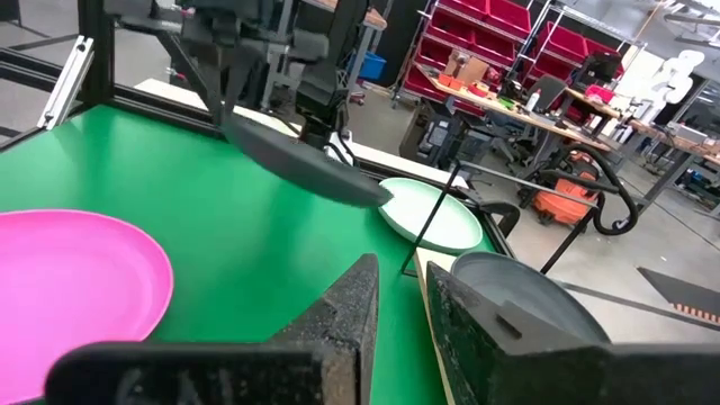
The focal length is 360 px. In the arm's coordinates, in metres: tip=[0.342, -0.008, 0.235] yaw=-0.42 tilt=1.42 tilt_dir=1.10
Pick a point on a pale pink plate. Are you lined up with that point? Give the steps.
Pale pink plate: at (86, 270)
Where the gripper would land if lowered straight down: below the image
Error right in the image ≈ -0.198 m
Error up in the image ≈ 0.164 m
Image right, in the arm's axes = (cos(yaw), sin(yaw)) = (cos(-0.42), sin(-0.42)) = (0.913, -0.408)
Image up, in the arm's axes = (-sin(yaw), cos(yaw)) = (0.408, 0.913)
Move = error right × image right + error up × image up = -0.198 × (0.913, -0.408) + 0.164 × (0.408, 0.913) = (-0.114, 0.231) m
Target = tip + move = (0.342, -0.008) + (-0.114, 0.231) = (0.228, 0.223) m
Length of the move = √((-0.114)² + 0.231²) = 0.258 m
Lined up (within 0.02 m)? 0.258 ≥ 0.02, so no
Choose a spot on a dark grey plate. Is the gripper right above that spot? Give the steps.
Dark grey plate: at (506, 280)
Where the gripper would land if lowered straight down: below the image
Error right in the image ≈ 0.244 m
Error up in the image ≈ 0.267 m
Image right, in the arm's axes = (cos(yaw), sin(yaw)) = (cos(-0.42), sin(-0.42)) = (0.913, -0.408)
Image up, in the arm's axes = (-sin(yaw), cos(yaw)) = (0.408, 0.913)
Move = error right × image right + error up × image up = 0.244 × (0.913, -0.408) + 0.267 × (0.408, 0.913) = (0.332, 0.144) m
Target = tip + move = (0.342, -0.008) + (0.332, 0.144) = (0.674, 0.136) m
Length of the move = √(0.332² + 0.144²) = 0.362 m
Lined up (within 0.02 m)? 0.362 ≥ 0.02, so no
